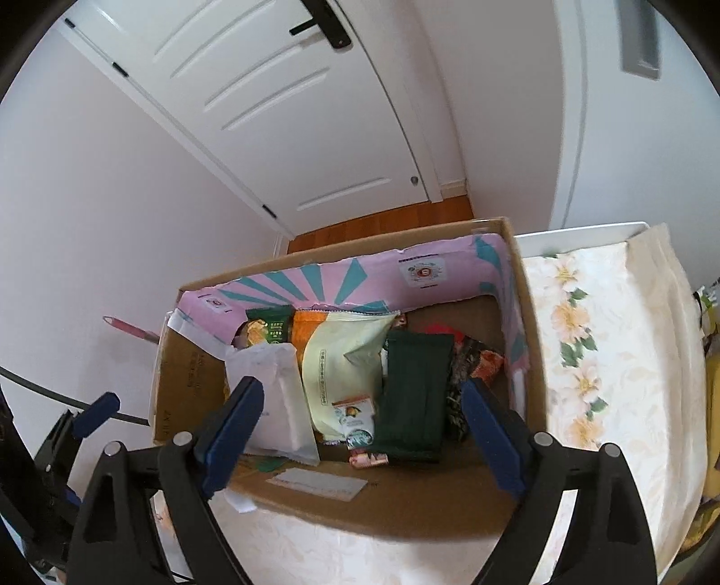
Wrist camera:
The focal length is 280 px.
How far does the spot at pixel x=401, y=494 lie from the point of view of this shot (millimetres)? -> About 136 mm.
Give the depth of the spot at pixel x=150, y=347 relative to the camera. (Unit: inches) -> It's 27.4 in away.
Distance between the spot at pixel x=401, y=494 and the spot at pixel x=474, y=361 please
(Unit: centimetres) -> Looks like 11.0 cm.
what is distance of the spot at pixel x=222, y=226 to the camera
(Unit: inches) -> Close to 41.8 in.
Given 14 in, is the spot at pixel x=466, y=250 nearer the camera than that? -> Yes
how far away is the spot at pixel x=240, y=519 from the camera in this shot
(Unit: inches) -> Roughly 9.2 in from the viewpoint.
